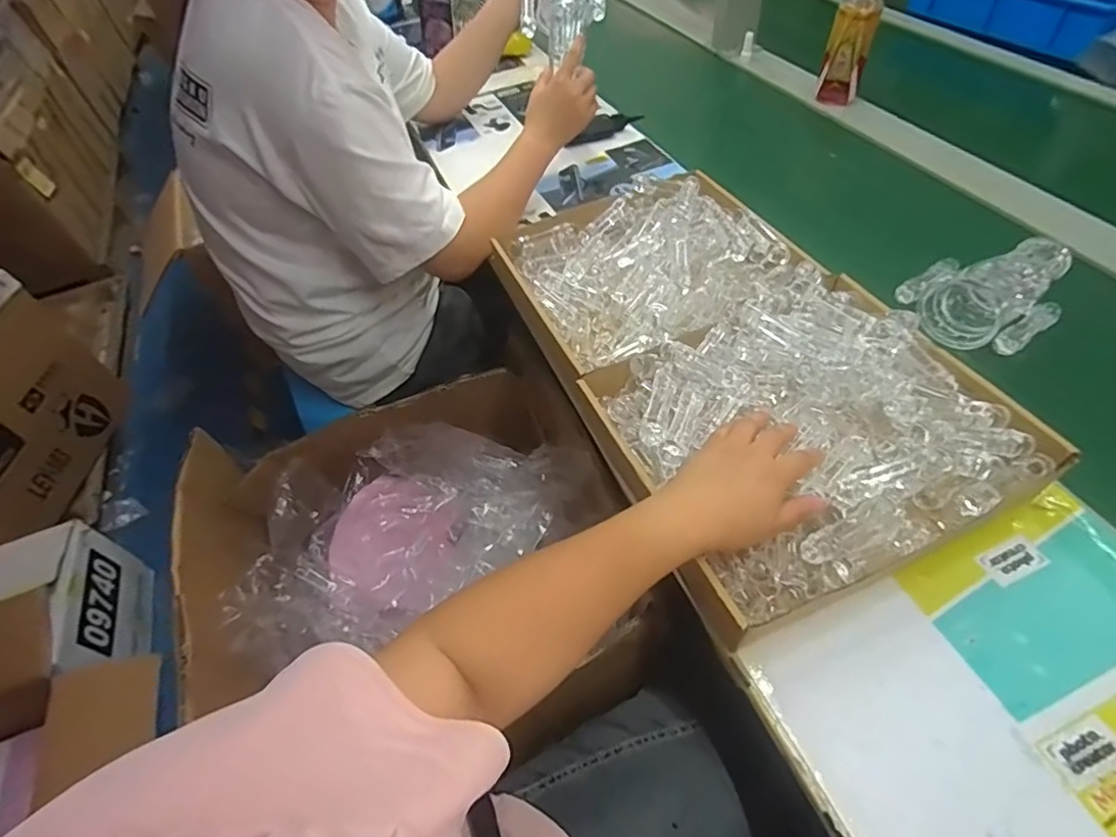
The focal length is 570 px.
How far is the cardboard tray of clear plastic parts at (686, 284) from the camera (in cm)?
67.2
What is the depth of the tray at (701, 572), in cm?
51.4
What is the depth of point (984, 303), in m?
0.598
